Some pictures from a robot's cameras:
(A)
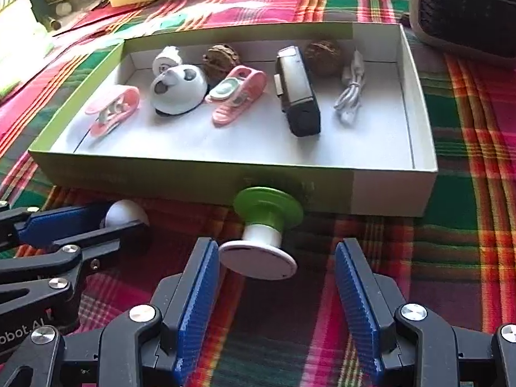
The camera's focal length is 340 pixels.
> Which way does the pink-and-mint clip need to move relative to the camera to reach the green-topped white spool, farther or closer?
Closer
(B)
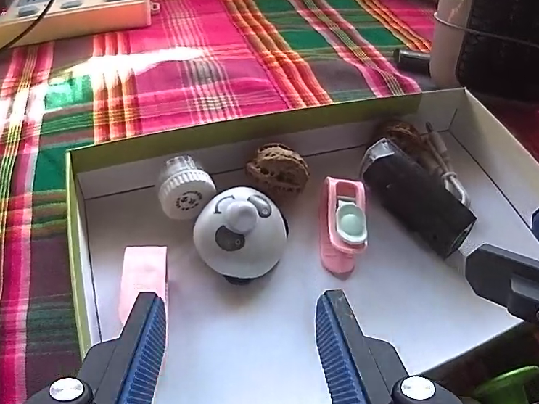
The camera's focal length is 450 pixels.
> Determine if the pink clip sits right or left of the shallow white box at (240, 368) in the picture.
Right
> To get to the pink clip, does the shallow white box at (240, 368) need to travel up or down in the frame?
Up
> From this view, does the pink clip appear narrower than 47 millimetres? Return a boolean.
True
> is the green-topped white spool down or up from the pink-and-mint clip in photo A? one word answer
Down
